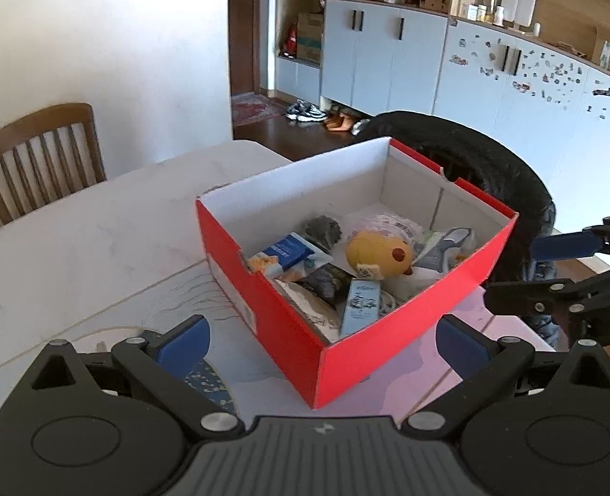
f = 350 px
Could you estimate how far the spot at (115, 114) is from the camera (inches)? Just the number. 41.5
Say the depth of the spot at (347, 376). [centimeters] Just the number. 28.0
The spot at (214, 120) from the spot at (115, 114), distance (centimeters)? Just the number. 42.3
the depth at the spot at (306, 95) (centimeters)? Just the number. 277.6
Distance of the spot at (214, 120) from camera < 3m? Yes.
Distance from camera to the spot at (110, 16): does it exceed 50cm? Yes.
